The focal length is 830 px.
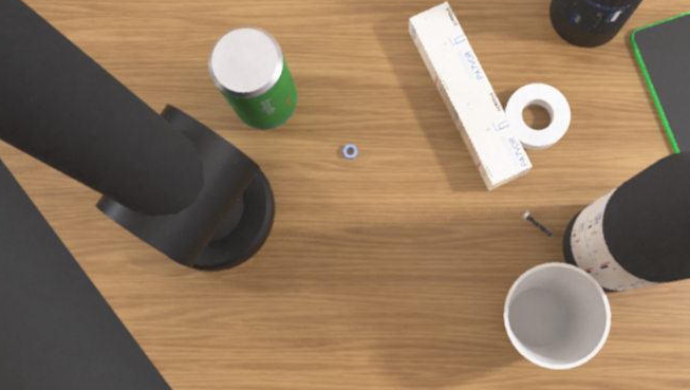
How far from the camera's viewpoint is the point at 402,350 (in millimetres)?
794

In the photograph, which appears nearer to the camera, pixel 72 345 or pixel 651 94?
pixel 72 345

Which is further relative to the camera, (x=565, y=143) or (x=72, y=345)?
(x=565, y=143)

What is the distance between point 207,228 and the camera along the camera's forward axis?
0.67 m

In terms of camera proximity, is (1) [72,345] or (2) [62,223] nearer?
(1) [72,345]

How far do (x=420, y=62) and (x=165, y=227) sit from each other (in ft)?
1.09

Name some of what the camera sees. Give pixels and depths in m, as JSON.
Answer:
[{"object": "cup", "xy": [557, 315], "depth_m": 0.787}, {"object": "phone", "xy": [688, 87], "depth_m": 0.812}, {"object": "bottle", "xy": [667, 223], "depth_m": 0.543}]

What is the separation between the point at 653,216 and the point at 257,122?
1.298ft

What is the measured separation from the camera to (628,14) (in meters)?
0.76

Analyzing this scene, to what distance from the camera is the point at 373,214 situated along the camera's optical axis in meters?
0.82

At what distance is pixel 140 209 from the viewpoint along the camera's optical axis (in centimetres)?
62.7

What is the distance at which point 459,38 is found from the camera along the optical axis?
80.6cm

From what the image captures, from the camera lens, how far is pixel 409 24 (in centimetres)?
82.7

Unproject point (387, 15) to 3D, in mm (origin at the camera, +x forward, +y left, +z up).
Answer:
(851, -44, 185)

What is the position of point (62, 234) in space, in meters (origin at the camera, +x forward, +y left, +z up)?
(0.833, 0.283, -0.039)

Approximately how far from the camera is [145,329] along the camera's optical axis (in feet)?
2.67

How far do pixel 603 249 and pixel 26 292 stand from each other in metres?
0.50

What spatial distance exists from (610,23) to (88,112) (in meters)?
0.50
